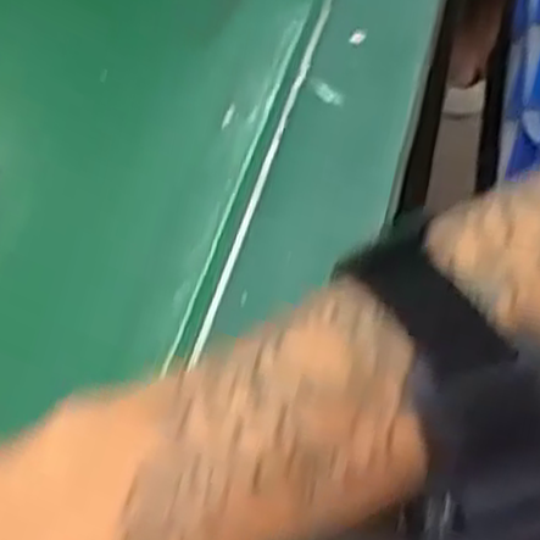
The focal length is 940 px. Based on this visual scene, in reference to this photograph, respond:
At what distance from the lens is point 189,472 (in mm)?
214

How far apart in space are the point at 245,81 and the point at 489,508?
1.40 metres

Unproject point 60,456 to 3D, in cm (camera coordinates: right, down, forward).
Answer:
(-5.0, 4.5, 22.0)

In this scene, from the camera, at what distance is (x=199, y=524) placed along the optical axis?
0.21 meters

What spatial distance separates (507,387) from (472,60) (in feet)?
4.35

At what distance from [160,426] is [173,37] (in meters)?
1.36

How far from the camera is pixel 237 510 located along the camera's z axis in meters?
0.21

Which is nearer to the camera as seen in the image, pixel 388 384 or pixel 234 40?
pixel 388 384

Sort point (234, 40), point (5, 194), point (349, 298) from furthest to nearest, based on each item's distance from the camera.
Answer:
point (234, 40)
point (5, 194)
point (349, 298)

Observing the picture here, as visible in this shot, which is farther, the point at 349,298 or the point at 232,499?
the point at 349,298

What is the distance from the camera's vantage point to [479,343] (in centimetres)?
22.1

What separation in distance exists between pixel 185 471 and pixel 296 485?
0.03 metres

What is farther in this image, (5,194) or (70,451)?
(5,194)

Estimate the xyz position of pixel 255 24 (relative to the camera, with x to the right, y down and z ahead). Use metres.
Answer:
(-0.025, -0.381, 1.520)

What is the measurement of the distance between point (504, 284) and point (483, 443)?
0.04m

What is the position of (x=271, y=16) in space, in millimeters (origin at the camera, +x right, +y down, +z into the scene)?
(0, -392, 1513)

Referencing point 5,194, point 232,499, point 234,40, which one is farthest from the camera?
point 234,40

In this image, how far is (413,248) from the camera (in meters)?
0.24

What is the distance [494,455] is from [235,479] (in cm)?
6.6

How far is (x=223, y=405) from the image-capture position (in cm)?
22.2

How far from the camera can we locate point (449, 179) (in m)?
1.59

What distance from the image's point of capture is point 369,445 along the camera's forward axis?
0.22 meters

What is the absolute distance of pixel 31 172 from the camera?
1311 mm
